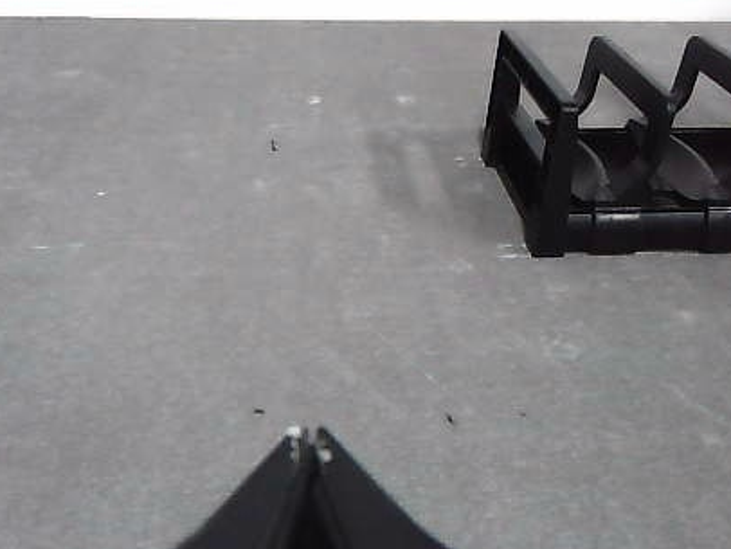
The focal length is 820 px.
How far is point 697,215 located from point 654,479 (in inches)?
7.05

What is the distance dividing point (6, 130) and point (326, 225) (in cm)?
24.0

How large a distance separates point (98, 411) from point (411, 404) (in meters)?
0.125

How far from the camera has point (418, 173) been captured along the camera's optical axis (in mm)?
510

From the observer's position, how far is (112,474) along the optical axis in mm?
288

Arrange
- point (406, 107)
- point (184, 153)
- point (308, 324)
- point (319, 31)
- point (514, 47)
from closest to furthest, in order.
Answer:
point (308, 324) → point (514, 47) → point (184, 153) → point (406, 107) → point (319, 31)

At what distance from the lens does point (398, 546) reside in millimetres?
91

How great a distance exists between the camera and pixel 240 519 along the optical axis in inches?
3.80

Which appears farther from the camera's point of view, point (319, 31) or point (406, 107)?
point (319, 31)

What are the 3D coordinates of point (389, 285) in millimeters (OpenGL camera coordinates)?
(12, -5, -403)

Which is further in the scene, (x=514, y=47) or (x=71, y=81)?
(x=71, y=81)

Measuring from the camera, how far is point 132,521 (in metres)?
0.272

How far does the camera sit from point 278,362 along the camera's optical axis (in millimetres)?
347

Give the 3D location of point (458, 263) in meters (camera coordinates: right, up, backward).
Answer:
(0.047, 0.005, -0.423)

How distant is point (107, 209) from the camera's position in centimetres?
44.8

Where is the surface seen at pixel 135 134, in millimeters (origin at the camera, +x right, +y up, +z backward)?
(-152, 93, -533)

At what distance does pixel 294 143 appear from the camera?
0.536 meters

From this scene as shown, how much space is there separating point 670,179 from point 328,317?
0.689 ft

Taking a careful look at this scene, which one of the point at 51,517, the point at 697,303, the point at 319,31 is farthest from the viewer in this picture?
the point at 319,31

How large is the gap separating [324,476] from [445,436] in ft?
0.700

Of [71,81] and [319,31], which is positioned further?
[319,31]

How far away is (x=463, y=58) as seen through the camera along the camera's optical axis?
0.686 m

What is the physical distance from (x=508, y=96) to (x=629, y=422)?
228 millimetres
